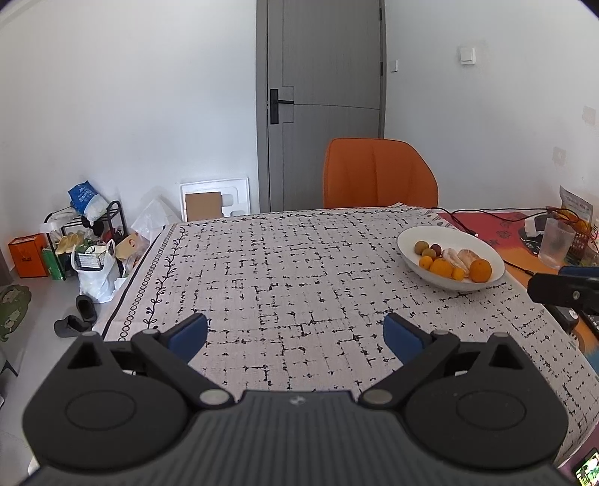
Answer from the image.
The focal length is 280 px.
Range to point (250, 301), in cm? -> around 37.7 centimetres
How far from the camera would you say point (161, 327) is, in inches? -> around 12.7 inches
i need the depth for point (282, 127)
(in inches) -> around 65.7 inches
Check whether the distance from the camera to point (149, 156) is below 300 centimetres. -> yes
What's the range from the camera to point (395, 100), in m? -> around 1.565 metres
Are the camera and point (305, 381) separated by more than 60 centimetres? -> no
